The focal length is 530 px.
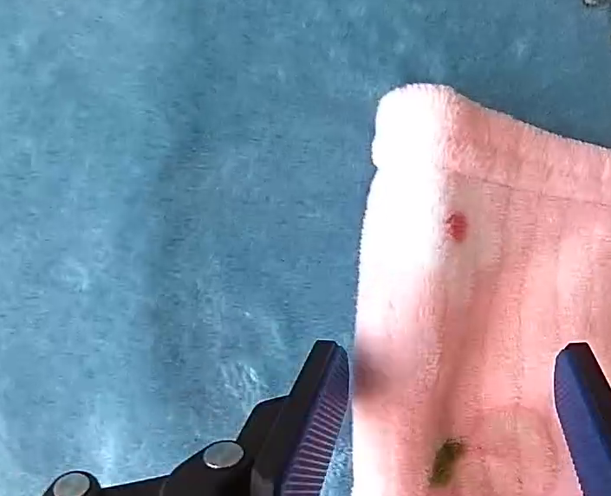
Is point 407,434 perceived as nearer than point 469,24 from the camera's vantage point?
Yes

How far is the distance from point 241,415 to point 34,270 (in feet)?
0.22

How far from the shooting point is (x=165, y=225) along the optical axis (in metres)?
0.13

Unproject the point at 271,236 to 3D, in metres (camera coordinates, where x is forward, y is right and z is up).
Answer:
(0.141, -0.009, 0.003)

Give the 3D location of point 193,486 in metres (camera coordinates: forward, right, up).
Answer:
(0.075, -0.019, -0.036)

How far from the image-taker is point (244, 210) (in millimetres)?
139

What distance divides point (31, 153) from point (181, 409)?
0.08 meters

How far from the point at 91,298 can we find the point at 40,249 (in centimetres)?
1.9

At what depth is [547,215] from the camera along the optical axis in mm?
145

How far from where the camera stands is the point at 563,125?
165mm

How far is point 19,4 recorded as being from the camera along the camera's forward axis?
0.12 metres

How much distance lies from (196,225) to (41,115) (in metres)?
0.05

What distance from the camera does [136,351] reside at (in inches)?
5.20

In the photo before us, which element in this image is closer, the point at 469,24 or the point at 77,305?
the point at 77,305

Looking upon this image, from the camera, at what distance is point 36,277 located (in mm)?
128

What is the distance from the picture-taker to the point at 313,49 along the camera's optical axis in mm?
144

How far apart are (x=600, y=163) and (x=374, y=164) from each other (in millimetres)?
77

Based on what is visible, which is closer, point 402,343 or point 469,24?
point 402,343

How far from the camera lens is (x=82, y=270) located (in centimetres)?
13.0

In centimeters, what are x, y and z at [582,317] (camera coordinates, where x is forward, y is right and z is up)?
(14.8, 8.5, -2.3)

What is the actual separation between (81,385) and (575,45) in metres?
0.20
